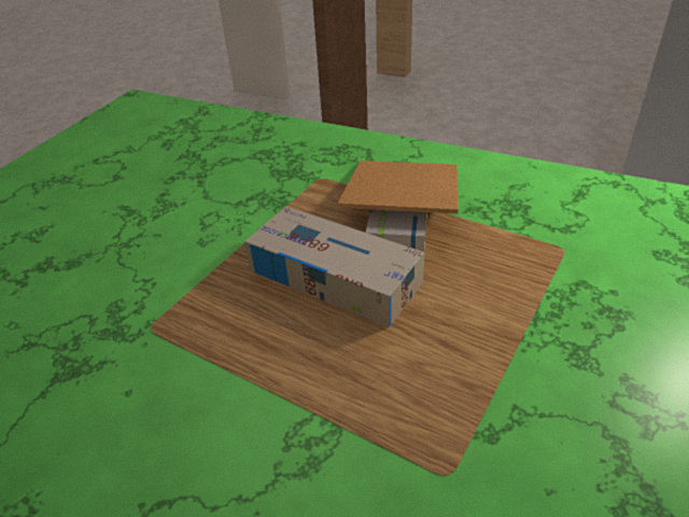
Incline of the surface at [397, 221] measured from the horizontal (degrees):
0 degrees
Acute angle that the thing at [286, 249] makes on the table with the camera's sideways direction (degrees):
32 degrees
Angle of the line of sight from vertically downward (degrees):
50 degrees
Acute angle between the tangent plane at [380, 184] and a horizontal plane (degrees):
15 degrees
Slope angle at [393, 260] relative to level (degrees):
0 degrees
